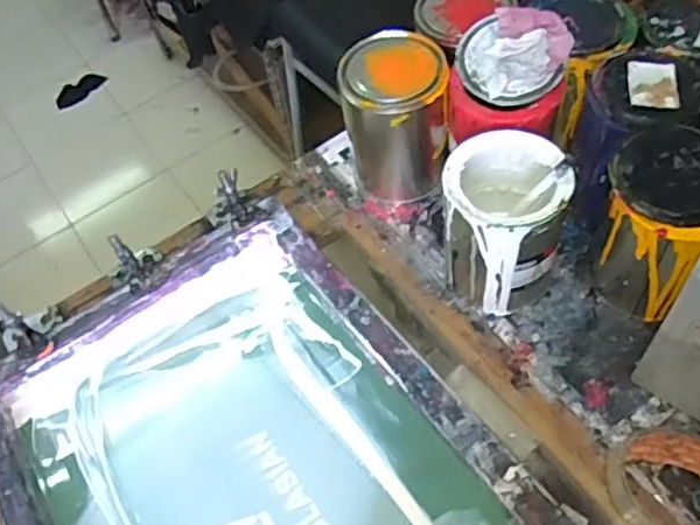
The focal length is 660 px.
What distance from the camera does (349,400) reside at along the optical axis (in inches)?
23.37

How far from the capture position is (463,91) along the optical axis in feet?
2.043

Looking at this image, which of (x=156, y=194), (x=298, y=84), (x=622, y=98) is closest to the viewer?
(x=622, y=98)

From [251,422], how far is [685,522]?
37.6cm

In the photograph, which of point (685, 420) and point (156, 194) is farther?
point (156, 194)

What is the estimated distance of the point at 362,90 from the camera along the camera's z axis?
2.112 ft

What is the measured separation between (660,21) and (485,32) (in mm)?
173

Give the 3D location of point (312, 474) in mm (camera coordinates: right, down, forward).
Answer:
(-32, 180, 562)

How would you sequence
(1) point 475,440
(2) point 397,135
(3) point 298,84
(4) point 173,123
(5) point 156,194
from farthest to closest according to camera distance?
(4) point 173,123 > (5) point 156,194 > (3) point 298,84 > (2) point 397,135 > (1) point 475,440

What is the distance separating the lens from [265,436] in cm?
59.1

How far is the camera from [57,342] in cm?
65.0

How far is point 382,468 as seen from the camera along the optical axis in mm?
555

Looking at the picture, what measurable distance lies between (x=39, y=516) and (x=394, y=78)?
1.626 ft

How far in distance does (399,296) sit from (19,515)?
0.381 meters

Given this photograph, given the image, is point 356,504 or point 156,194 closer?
point 356,504

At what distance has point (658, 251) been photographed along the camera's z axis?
0.532 metres

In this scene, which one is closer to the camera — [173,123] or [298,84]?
[298,84]

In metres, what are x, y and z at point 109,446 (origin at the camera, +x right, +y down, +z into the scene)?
(-0.217, 0.166, 0.612)

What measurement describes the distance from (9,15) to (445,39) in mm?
1910

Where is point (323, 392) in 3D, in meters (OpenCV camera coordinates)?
(-0.024, 0.118, 0.603)

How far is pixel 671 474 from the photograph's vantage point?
0.541 meters

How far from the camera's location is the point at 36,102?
6.571 feet

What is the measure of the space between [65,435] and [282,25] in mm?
717
